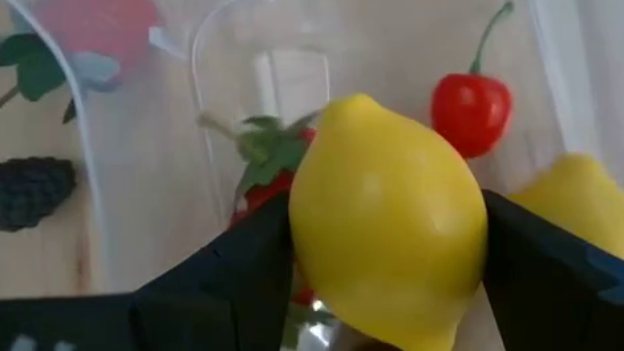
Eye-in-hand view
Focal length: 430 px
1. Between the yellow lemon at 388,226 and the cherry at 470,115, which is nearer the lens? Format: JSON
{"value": "yellow lemon"}
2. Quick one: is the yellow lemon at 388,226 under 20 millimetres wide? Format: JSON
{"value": false}
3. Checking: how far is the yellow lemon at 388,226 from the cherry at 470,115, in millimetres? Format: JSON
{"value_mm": 52}
